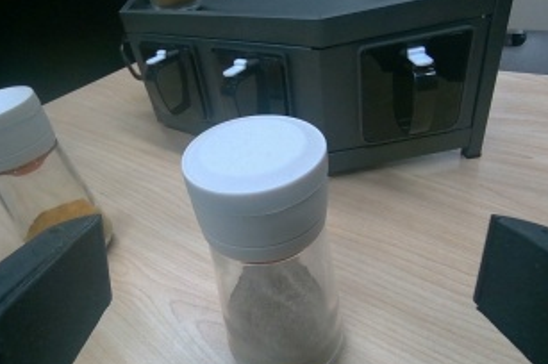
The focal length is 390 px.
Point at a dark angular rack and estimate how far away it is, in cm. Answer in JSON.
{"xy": [343, 24], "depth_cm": 28.5}
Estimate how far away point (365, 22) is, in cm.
28.6
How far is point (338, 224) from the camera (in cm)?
32.6
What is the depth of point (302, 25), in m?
0.295
